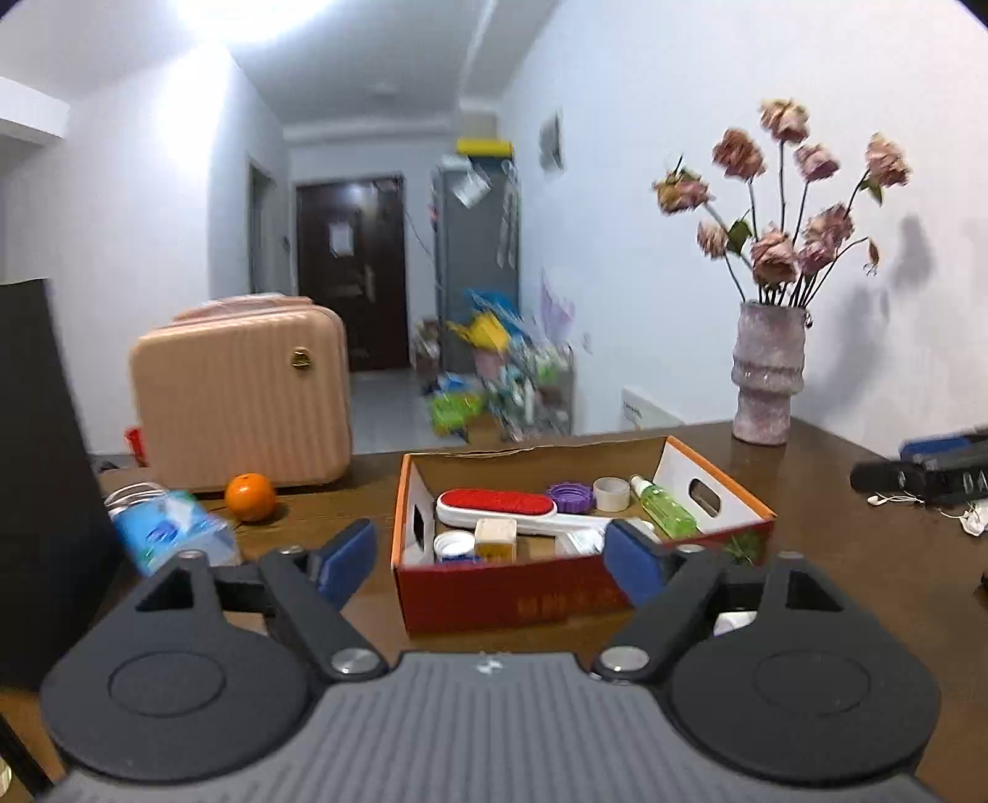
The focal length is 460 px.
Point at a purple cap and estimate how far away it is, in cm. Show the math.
Position in the image: (574, 497)
Endpoints: (551, 497), (593, 497)
Size in the image = 593 − 551 = 42 px
Physical size ≈ 4.9 cm
Distance from the camera = focal length × physical size / size in the image = 460 × 4.9 / 42 = 53.7 cm
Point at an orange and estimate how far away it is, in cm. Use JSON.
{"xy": [248, 495], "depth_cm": 48.1}
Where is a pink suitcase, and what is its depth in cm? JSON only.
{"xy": [241, 386], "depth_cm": 51.6}
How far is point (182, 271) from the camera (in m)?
2.221
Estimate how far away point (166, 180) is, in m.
2.026
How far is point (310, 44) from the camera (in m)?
2.185
